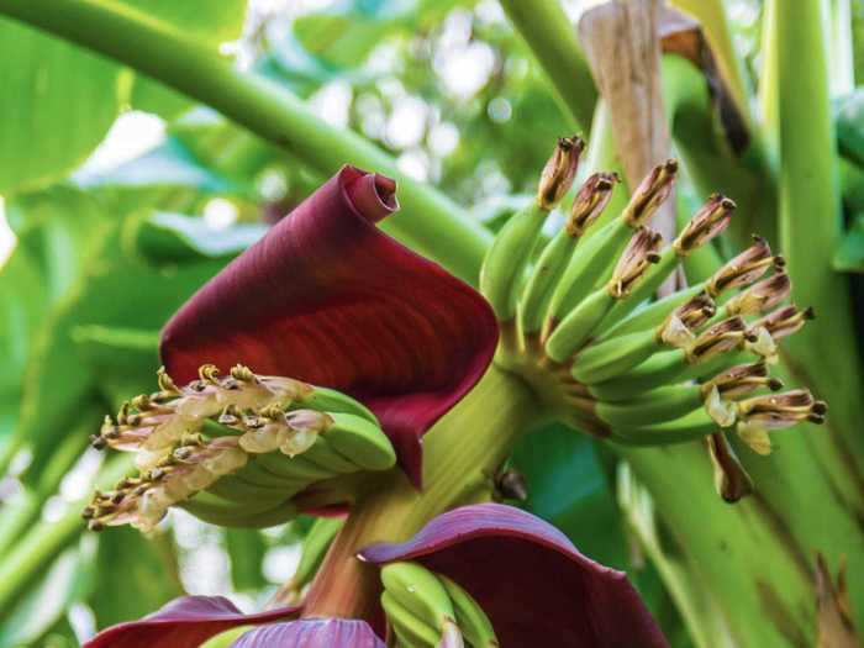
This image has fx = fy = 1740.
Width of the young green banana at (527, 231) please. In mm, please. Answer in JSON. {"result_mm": 18}
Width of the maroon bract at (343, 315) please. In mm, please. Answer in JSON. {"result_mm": 145}
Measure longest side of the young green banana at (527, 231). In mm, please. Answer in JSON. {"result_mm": 97}
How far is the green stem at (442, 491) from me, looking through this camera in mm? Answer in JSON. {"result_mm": 890}
